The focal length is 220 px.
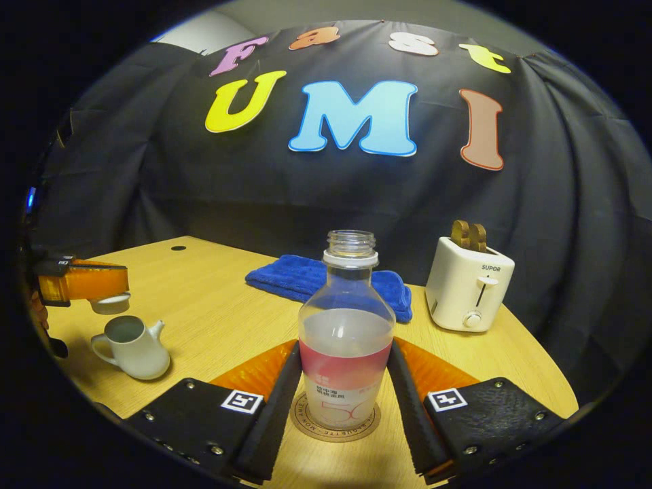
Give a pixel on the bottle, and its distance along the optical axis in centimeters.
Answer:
(346,339), 10.0 centimeters

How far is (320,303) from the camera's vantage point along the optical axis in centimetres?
11.4

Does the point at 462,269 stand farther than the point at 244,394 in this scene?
Yes

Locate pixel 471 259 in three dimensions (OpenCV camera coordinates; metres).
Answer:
(0.225, 0.025, 0.282)

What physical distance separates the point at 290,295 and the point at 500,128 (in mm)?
724

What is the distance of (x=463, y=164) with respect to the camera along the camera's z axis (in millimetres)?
426

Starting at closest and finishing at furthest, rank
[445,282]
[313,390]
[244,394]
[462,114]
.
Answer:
[244,394], [313,390], [445,282], [462,114]

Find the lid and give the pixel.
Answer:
(109, 304)

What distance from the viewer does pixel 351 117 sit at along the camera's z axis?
48.1 centimetres

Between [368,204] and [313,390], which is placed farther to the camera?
[368,204]

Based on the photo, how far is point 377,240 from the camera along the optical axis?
520 millimetres

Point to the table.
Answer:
[213,306]

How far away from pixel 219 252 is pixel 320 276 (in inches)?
14.37

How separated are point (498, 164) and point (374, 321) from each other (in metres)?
0.583

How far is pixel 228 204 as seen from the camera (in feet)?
2.069

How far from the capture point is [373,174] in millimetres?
493

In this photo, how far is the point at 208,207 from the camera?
2.157 ft

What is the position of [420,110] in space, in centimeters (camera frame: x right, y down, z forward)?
(23.6, -40.6, 42.9)

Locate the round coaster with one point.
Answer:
[315,426]

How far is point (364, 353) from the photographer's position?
3.90 inches

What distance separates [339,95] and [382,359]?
2.189ft
